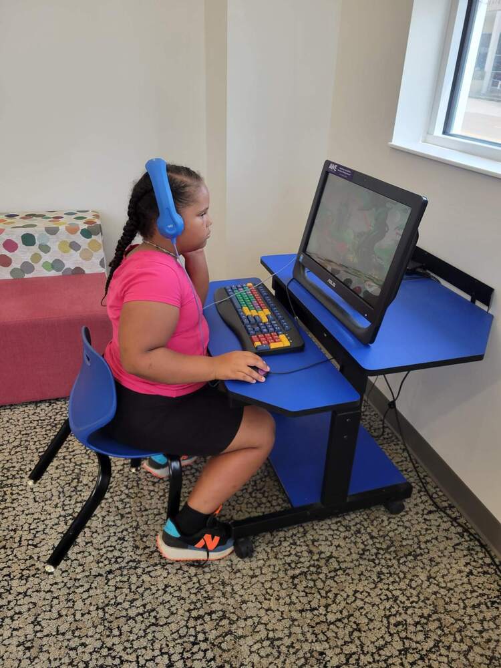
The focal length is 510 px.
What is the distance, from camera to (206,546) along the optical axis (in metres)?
1.49

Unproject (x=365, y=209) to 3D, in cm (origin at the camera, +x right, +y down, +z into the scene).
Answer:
(30, -32, 131)

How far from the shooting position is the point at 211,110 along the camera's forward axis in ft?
8.27

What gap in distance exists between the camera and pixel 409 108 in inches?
72.8

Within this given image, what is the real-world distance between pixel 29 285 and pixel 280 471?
144cm

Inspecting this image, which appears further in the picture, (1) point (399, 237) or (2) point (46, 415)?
(2) point (46, 415)

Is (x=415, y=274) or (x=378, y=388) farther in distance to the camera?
(x=378, y=388)

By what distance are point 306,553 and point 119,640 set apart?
1.89ft

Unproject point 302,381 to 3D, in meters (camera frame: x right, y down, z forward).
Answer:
(0.13, 0.12, 1.24)

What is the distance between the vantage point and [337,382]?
1.26 m

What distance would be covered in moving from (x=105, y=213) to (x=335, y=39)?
4.58 ft

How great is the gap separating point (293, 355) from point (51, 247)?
5.03ft

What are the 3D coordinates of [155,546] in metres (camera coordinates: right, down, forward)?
(-0.29, 0.65, 1.55)

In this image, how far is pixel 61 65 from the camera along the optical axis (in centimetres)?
235

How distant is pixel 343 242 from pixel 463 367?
61 cm

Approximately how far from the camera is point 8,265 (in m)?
2.35

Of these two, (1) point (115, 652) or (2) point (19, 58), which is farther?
(2) point (19, 58)

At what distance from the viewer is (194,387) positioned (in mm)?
1422

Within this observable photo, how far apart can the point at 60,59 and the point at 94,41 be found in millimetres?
178

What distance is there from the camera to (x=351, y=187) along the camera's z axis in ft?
4.52

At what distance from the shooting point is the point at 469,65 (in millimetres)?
1732

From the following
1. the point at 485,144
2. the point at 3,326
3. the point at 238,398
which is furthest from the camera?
the point at 3,326

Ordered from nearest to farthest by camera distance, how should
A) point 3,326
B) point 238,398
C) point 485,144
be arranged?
point 238,398, point 485,144, point 3,326
